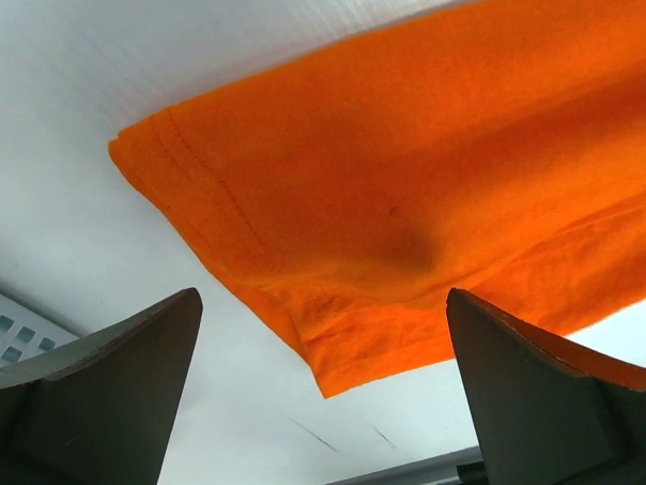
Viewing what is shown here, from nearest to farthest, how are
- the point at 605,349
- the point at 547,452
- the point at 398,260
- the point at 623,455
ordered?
1. the point at 623,455
2. the point at 547,452
3. the point at 398,260
4. the point at 605,349

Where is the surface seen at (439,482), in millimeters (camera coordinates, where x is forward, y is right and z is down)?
(316, 89, 184)

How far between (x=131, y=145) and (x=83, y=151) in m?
0.03

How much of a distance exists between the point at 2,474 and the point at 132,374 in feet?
0.12

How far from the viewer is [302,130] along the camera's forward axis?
0.459 feet

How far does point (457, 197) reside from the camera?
14.1cm

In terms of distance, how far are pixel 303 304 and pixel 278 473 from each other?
21.1 centimetres

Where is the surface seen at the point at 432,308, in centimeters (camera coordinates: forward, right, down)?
(18.6, 4.9, 3.0)

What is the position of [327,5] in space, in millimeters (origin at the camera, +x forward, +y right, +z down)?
(126, 1, -71)

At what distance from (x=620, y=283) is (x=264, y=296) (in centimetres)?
15.4

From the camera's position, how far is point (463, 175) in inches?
5.50

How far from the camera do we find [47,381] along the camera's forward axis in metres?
0.07

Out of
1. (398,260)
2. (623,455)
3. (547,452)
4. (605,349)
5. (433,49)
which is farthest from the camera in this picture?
(605,349)

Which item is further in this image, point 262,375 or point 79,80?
point 262,375

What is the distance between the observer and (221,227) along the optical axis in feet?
0.53

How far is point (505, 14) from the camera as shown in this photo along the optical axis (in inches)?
4.65

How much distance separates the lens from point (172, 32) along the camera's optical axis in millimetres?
133

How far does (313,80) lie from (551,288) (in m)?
0.13

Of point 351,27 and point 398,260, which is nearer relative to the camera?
point 351,27

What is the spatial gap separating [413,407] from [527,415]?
0.599 ft

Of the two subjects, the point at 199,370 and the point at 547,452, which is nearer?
the point at 547,452

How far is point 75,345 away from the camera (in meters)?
0.09

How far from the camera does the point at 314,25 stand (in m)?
0.13
